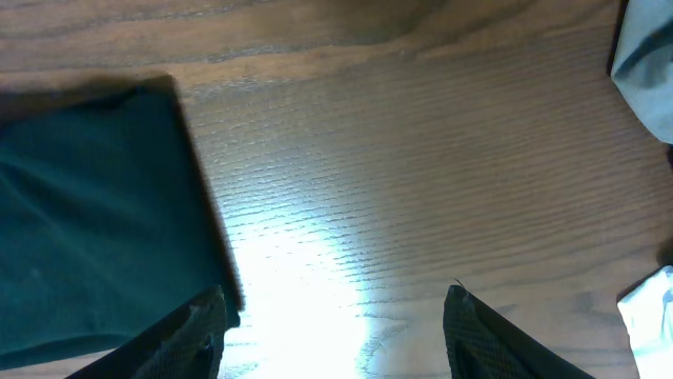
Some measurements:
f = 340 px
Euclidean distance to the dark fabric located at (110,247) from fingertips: 20.1 centimeters
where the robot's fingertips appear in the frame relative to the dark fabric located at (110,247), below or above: below
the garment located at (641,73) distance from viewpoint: 19.6 centimeters
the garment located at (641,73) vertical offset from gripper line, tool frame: up 5.0 centimeters
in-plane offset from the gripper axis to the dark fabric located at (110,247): left 15.1 centimeters and down 6.1 centimeters
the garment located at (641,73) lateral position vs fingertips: right 17.8 centimeters
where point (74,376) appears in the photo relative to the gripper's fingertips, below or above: below
